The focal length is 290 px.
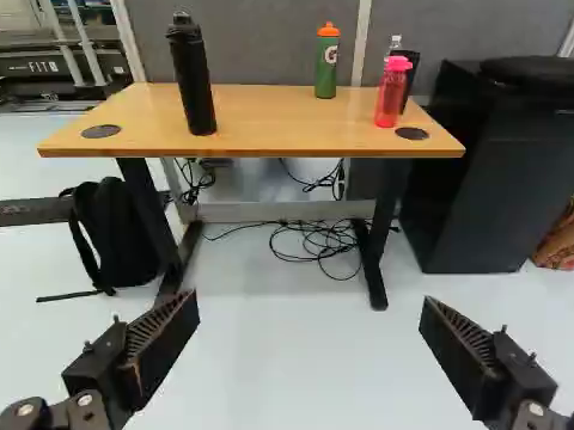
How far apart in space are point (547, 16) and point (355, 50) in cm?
72.7

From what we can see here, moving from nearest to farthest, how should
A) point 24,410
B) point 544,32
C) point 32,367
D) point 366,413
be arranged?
point 24,410 → point 366,413 → point 32,367 → point 544,32

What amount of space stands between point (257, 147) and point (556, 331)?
1320 mm

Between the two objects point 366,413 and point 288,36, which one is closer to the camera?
point 366,413

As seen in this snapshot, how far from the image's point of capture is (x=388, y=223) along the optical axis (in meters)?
1.094

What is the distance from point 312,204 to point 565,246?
1.174 m

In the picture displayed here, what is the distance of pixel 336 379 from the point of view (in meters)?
0.905

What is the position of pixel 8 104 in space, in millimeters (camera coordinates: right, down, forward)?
(-2847, -1126, 3176)

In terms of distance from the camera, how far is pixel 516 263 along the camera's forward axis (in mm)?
1190

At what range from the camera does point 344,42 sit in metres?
1.123

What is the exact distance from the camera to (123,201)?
1.086 m

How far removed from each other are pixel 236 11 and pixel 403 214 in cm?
113.7

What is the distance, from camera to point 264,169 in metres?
1.604

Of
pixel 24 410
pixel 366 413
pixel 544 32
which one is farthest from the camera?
pixel 544 32

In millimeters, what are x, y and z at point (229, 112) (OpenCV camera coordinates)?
(-176, -310, 921)

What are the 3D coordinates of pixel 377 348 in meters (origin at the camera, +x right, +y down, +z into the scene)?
(0.326, 0.485, 0.982)

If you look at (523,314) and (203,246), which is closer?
(523,314)

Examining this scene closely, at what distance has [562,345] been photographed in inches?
37.73

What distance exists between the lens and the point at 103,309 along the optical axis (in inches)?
45.55

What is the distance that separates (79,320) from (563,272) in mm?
2115

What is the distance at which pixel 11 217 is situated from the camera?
166.7 cm

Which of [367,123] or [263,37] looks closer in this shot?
[367,123]

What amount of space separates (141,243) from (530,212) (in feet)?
4.991
